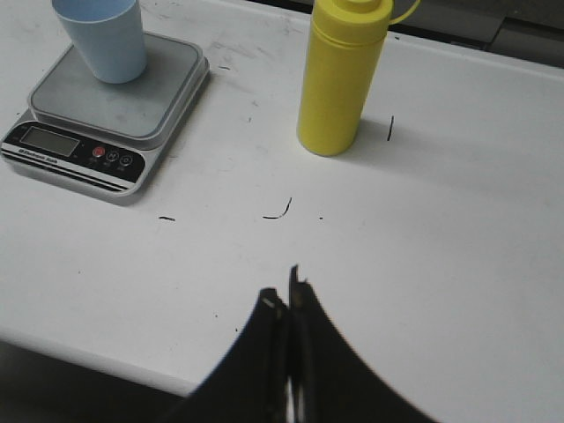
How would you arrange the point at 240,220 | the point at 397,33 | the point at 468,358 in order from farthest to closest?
the point at 397,33, the point at 240,220, the point at 468,358

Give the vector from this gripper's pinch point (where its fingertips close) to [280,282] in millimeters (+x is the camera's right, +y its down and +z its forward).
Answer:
(-2, 40, 270)

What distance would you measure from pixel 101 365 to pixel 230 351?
0.312 metres

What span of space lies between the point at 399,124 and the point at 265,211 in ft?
0.620

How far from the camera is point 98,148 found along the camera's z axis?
1.392 ft

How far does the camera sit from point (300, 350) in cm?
8.2

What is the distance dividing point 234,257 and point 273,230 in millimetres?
46

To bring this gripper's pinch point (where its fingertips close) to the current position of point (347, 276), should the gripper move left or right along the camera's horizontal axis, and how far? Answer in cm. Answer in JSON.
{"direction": "right", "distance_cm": 5.9}

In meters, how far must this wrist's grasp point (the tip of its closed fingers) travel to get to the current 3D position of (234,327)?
0.261

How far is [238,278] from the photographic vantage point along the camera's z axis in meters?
0.386

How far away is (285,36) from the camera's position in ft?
1.825

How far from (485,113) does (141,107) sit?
38.2 centimetres

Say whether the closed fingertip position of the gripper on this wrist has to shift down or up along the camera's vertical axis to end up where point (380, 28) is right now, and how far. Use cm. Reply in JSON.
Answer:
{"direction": "up", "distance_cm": 16.3}

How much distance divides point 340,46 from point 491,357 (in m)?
0.279

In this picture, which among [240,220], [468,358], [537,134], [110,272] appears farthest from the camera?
[537,134]

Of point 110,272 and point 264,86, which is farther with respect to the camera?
point 264,86

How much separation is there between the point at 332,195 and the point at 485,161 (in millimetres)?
173

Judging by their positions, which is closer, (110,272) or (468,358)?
(468,358)

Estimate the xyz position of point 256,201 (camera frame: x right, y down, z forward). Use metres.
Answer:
(-0.023, 0.000, 0.428)

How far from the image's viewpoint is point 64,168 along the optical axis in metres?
0.411

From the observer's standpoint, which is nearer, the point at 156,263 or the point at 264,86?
the point at 156,263

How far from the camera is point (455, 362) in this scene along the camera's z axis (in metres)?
0.357

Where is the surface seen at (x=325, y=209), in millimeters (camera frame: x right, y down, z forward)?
(46, 8, 427)

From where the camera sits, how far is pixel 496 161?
1.538 ft

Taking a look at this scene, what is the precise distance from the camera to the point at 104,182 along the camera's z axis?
16.01 inches

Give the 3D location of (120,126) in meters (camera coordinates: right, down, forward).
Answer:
(-0.154, -0.072, 0.422)

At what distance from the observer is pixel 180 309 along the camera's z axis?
0.369 meters
